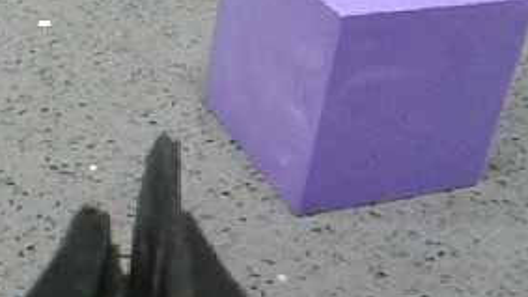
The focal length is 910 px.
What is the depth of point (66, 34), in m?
0.319
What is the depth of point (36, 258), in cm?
21.6
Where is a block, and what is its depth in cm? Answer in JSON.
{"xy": [368, 40], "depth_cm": 22.0}
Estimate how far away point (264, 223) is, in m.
0.237
